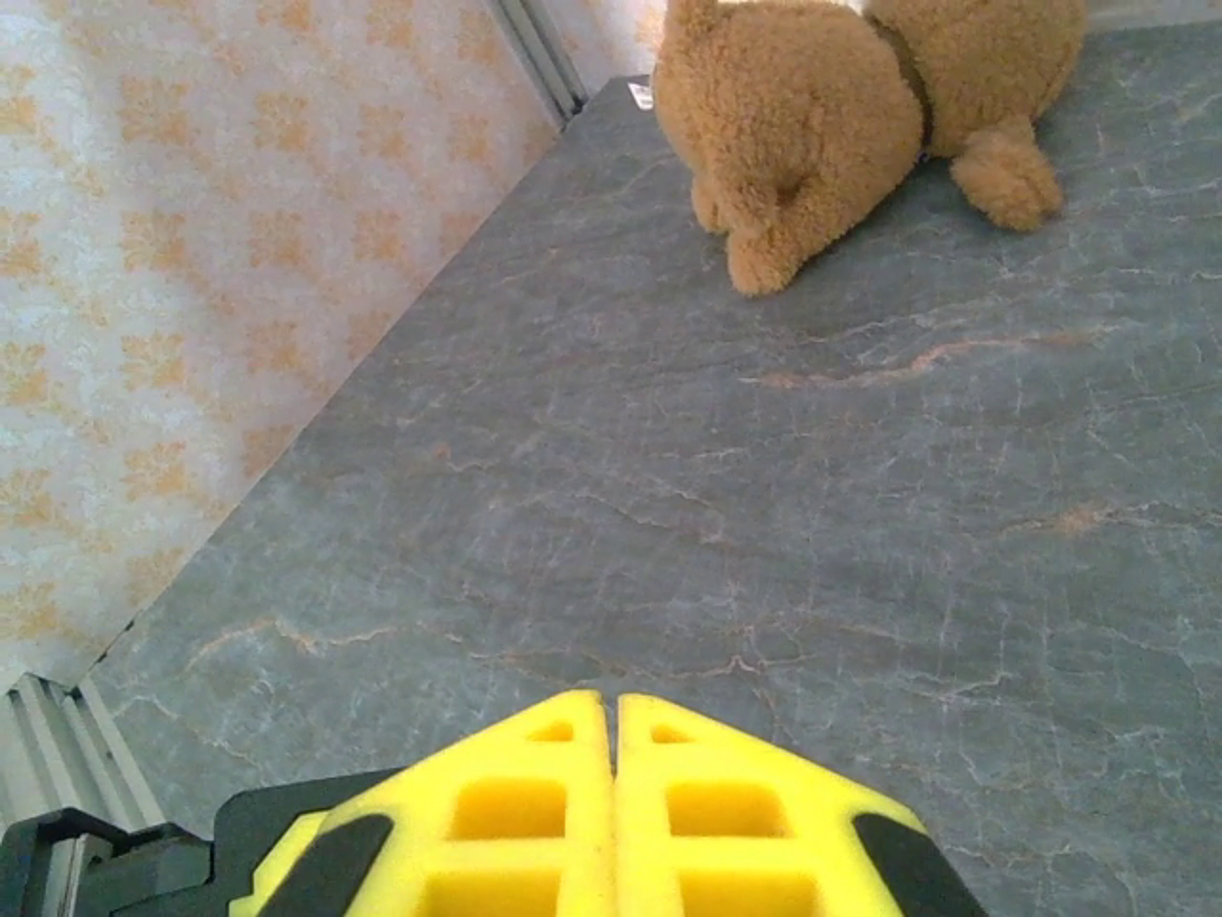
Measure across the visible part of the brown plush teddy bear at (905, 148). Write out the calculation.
True size ≈ 19.5 cm
Edge pixels: (674, 148), (1037, 148)
Size in pixels = 1037 - 674 = 363 px
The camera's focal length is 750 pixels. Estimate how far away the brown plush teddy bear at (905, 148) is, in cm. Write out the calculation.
Depth = focal length * true size / size in pixels = 750 * 19.5 / 363 = 40.3 cm
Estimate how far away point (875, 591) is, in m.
0.321
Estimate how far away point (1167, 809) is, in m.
0.237
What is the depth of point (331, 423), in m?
0.604
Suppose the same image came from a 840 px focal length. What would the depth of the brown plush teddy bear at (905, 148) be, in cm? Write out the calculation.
Depth = focal length * true size / size in pixels = 840 * 19.5 / 363 = 45.1 cm
